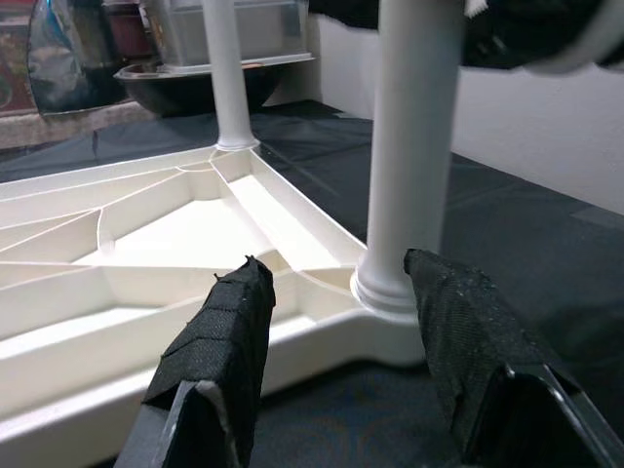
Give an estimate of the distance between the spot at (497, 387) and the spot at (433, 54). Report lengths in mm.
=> About 127 mm.
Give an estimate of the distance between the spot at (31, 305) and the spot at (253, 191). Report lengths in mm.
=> About 224 mm.
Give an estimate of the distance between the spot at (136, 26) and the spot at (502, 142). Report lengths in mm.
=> About 842 mm.
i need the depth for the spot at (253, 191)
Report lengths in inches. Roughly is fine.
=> 16 in or so.
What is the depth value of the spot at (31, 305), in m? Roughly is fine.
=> The spot at (31, 305) sits about 0.22 m away.
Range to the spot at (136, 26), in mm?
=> Roughly 887 mm from the viewpoint.
